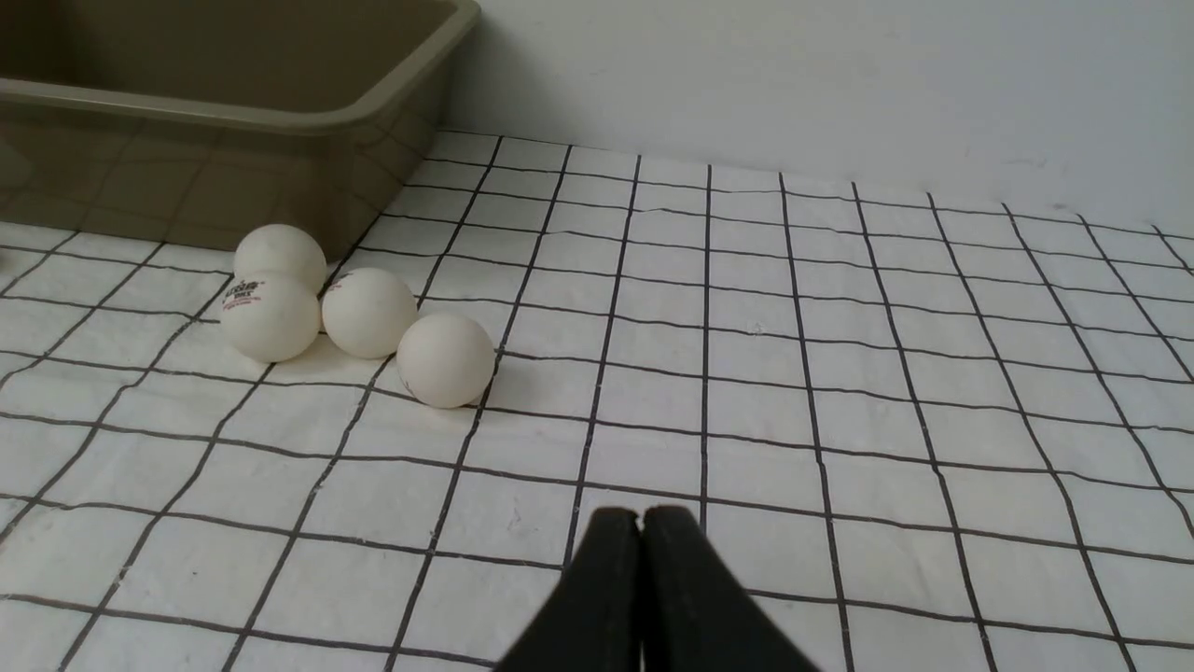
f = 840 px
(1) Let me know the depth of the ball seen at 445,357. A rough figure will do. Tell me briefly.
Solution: The ball seen at 445,357 appears at a camera distance of 0.34 meters.
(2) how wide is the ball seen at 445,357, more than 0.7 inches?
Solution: Yep.
